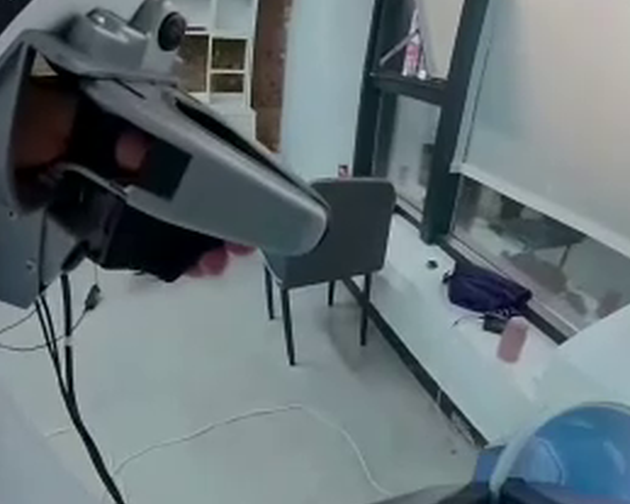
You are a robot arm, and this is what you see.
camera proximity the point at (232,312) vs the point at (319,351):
the point at (319,351)
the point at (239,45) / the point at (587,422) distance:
2.99 m
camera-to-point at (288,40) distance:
2.73 m
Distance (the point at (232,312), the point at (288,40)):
2.01 m
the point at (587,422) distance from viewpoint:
0.09 m
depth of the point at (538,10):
1.01 m
